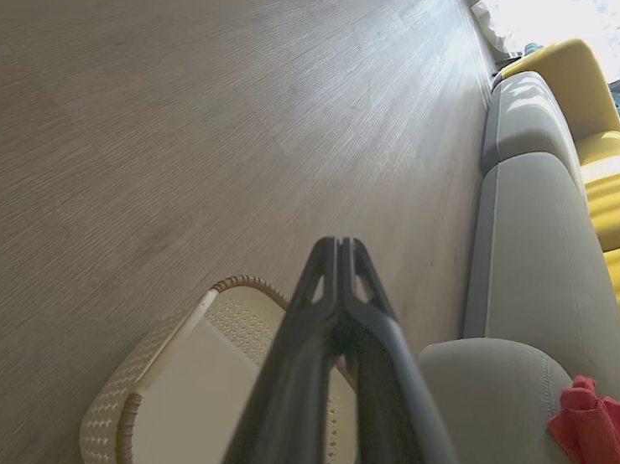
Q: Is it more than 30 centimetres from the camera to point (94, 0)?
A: yes
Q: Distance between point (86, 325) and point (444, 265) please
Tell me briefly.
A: They're about 100.4 centimetres apart.
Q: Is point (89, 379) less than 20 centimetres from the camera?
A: no
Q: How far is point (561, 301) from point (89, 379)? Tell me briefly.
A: The distance is about 99.4 centimetres.
